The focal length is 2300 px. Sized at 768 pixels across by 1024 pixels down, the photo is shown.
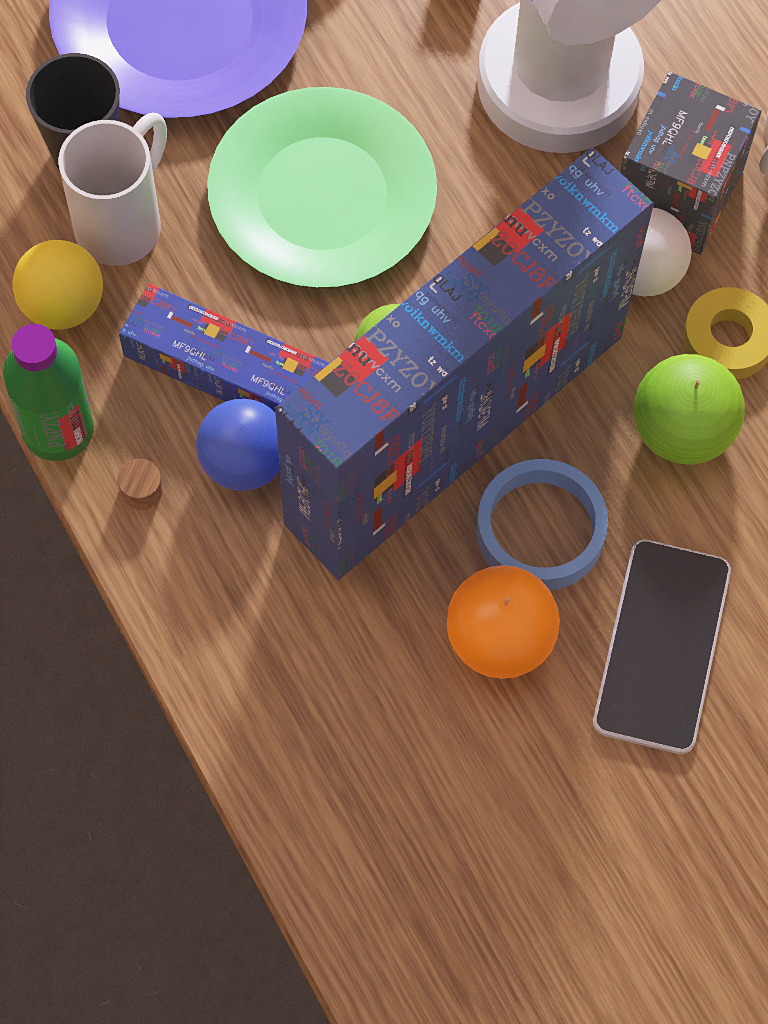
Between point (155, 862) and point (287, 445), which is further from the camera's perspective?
point (155, 862)

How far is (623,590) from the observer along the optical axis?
165.4 centimetres

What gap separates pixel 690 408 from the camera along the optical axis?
1638mm

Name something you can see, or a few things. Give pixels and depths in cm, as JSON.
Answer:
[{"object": "box", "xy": [691, 153], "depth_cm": 169.9}]

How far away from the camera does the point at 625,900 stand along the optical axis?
1.577 meters

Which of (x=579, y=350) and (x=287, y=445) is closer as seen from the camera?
(x=287, y=445)

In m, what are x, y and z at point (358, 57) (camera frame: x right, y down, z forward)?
(-0.020, -0.362, 1.830)

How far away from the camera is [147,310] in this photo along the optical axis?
1699mm

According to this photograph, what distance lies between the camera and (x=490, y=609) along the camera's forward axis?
5.181 feet

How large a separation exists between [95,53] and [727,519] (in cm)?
61.8

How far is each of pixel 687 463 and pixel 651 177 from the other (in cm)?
21.6

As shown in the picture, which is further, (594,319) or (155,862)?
(155,862)

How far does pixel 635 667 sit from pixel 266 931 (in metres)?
0.734

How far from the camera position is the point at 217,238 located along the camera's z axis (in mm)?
1767

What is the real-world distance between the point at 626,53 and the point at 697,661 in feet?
1.613

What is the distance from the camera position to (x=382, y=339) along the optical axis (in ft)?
4.946

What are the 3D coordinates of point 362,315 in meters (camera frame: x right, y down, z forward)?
(-0.016, -0.149, 1.743)

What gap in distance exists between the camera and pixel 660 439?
1.653 m
